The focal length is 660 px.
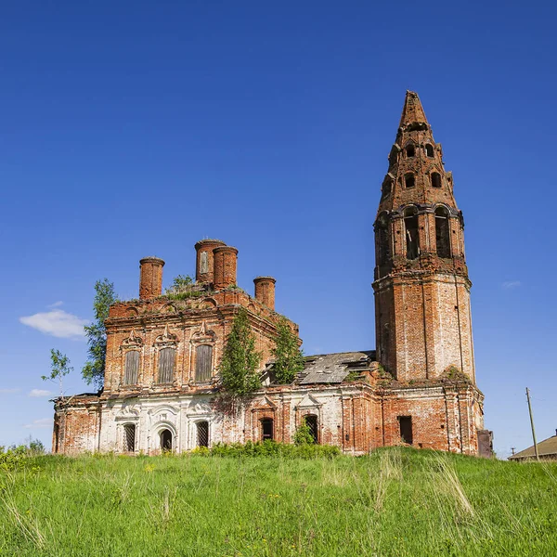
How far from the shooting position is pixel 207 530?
360 inches

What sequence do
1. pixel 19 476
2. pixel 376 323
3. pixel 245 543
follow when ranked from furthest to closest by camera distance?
1. pixel 376 323
2. pixel 19 476
3. pixel 245 543

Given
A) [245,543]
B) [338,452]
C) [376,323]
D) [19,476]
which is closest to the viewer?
[245,543]

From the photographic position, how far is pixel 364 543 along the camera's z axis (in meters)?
8.00

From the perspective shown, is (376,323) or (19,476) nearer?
(19,476)

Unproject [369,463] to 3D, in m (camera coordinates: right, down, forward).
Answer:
(2.35, 4.81, 17.20)

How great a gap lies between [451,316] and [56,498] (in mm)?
21284

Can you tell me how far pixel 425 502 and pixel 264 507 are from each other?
8.31 ft

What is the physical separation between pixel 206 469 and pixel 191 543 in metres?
7.18

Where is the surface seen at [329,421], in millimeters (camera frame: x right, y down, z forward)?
(2138, 6062, 28000)

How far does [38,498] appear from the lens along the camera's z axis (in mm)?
11344

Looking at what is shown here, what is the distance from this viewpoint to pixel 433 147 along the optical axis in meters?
33.2

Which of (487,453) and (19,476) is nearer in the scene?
(19,476)

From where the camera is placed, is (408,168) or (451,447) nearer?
(451,447)

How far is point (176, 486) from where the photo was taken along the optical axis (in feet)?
40.9

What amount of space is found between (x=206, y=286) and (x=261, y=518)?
82.6 feet

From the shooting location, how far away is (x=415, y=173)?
31984mm

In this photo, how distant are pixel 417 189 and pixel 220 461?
18102mm

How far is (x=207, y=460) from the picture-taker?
61.1 feet

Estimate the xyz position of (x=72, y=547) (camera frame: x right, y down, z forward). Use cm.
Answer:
(-264, 345, 849)

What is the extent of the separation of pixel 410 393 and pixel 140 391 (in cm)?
1297

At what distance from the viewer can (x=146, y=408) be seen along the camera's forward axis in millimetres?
31750

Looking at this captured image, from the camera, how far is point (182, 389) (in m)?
31.2
